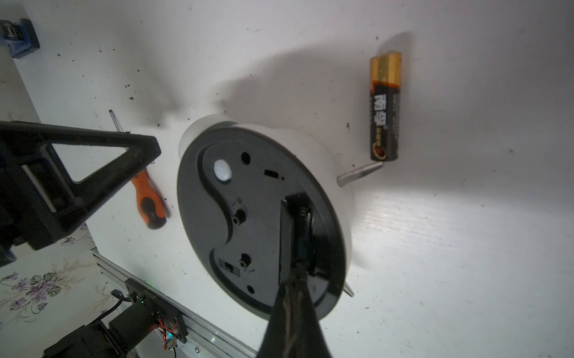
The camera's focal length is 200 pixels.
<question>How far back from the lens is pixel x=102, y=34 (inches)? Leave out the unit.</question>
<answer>8.7</answer>
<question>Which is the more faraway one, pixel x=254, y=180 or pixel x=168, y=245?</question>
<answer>pixel x=168, y=245</answer>
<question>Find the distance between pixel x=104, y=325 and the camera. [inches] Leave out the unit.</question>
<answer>13.9</answer>
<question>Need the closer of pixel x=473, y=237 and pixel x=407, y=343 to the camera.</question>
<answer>pixel x=473, y=237</answer>
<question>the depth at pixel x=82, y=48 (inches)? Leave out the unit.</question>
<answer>9.9</answer>
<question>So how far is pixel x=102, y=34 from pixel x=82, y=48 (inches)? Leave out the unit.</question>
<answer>2.4</answer>
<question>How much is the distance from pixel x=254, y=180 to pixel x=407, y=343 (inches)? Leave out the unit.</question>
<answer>6.5</answer>
